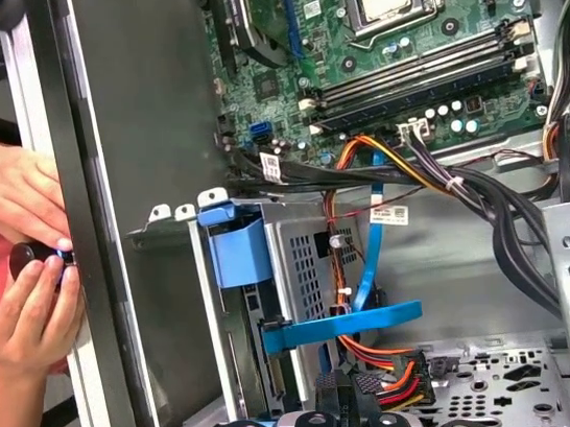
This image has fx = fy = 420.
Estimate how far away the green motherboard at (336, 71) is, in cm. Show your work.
True span: about 25.3 cm
Edge pixels: (214, 71), (539, 71)
Span in pixels = 539 - 214 = 325 px
Distance from the camera = focal length * true span / span in pixels = 420 * 25.3 / 325 = 32.7 cm
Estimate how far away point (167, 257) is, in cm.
27.1
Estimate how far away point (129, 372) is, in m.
0.211
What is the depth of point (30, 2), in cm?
21.4
